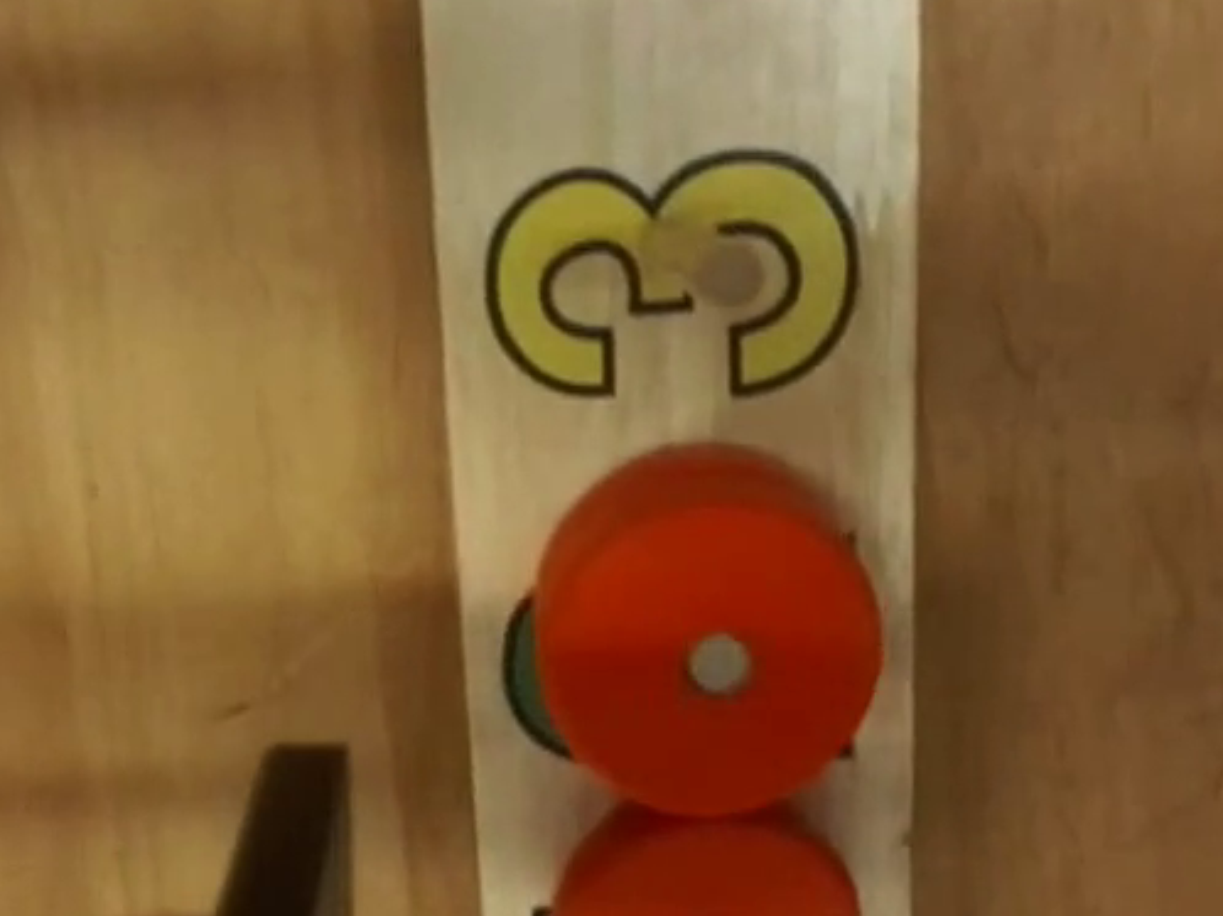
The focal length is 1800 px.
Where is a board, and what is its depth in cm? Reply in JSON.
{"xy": [671, 8], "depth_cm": 20.2}
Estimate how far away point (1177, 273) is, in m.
0.216
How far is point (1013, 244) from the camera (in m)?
0.213
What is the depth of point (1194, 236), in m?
0.214
